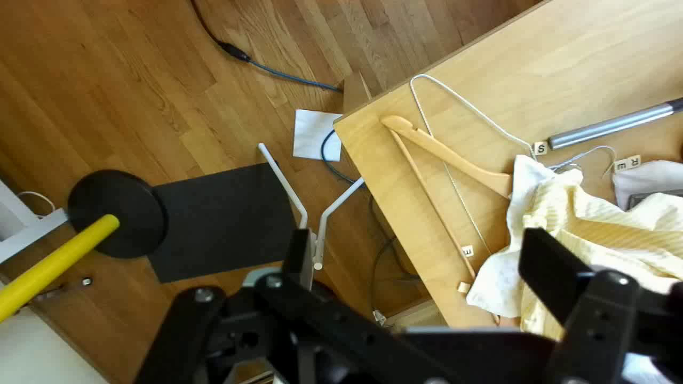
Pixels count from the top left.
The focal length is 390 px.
Seen from the camera, point (218, 365) lies at a depth of 0.4 feet.
The distance between the lens and point (108, 209) is 4.8 feet.
Seen from the camera, point (145, 24) lies at a depth of 4.0 feet.
Point (440, 307) appears at a camera distance of 2.3 feet.
The straight-line distance between point (36, 88) and point (122, 57) is 1.1 feet.
From where the picture was taken, point (36, 88) is about 4.3 feet away.
Seen from the camera, point (122, 57) lies at a depth of 4.2 feet.
